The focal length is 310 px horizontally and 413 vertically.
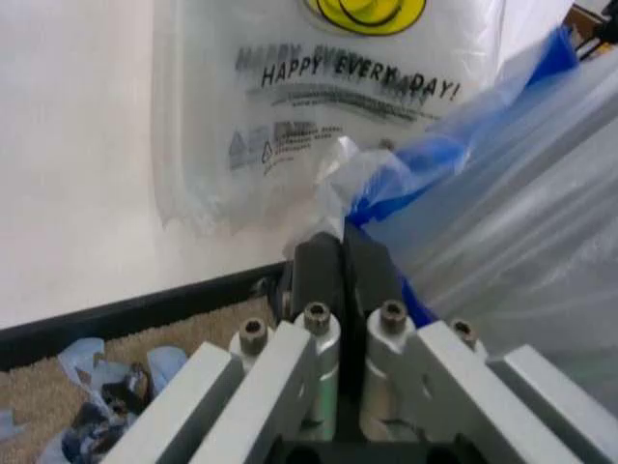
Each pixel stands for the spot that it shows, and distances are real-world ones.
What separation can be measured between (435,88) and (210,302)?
1.223 feet

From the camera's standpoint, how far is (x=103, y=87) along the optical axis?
0.262 metres

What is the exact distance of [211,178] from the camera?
0.943 ft

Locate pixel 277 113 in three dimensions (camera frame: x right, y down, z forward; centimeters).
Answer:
(-3.0, -9.4, 32.4)

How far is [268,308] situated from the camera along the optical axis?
516 mm

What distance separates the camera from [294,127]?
34.8 centimetres

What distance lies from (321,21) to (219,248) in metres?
0.255

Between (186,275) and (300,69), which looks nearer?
(300,69)

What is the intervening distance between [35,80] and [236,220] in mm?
181

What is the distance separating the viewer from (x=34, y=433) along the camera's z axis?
1.121 feet

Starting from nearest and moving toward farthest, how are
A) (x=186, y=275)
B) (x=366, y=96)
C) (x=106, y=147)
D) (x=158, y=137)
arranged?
(x=158, y=137), (x=106, y=147), (x=366, y=96), (x=186, y=275)

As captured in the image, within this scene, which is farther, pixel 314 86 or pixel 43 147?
pixel 314 86

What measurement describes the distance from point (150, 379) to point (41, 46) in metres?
0.299

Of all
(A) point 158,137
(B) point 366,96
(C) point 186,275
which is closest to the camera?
(A) point 158,137

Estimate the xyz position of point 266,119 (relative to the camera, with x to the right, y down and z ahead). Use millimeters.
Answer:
(-40, -88, 317)

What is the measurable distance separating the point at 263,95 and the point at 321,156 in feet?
0.367

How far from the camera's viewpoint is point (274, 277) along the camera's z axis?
0.519m

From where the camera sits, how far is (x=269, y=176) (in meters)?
0.352

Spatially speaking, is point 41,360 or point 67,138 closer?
point 67,138

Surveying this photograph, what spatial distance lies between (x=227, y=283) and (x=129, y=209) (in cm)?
17.5

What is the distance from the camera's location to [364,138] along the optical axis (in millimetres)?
385

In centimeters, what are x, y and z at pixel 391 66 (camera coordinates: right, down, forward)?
(9.1, -13.6, 33.6)

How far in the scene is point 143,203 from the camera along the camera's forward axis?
33.9 cm
